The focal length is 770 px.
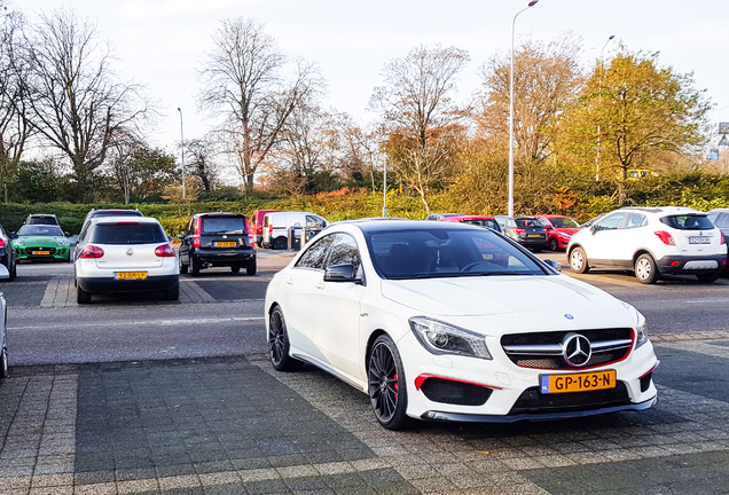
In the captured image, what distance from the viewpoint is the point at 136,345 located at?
932cm

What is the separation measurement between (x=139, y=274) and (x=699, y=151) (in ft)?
122

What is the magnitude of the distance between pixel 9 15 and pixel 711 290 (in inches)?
1347

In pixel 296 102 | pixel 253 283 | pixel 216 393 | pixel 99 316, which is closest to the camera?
pixel 216 393

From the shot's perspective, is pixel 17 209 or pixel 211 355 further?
pixel 17 209

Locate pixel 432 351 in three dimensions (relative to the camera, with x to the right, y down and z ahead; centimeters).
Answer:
(44, 66, 489)

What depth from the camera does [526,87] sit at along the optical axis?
51469 millimetres

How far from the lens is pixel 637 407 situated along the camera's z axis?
506cm

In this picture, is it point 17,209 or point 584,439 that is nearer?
point 584,439

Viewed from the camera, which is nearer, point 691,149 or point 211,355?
point 211,355

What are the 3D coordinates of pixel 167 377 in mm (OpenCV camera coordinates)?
(-1871, 1238, 7293)

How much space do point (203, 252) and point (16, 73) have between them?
3507 cm

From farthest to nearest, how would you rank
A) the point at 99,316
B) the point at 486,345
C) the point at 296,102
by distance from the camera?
the point at 296,102
the point at 99,316
the point at 486,345

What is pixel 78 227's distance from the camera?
1882 inches

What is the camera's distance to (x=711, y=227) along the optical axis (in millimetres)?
17141

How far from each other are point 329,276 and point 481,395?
1858mm

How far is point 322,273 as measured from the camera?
22.4 ft

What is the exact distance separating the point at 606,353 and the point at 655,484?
1000mm

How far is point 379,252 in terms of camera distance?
20.3ft

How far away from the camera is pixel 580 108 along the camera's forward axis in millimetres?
40375

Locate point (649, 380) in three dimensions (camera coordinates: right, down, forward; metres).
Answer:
(1.95, 0.91, 5.23)

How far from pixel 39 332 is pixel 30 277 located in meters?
9.99

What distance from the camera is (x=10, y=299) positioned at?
47.0 ft
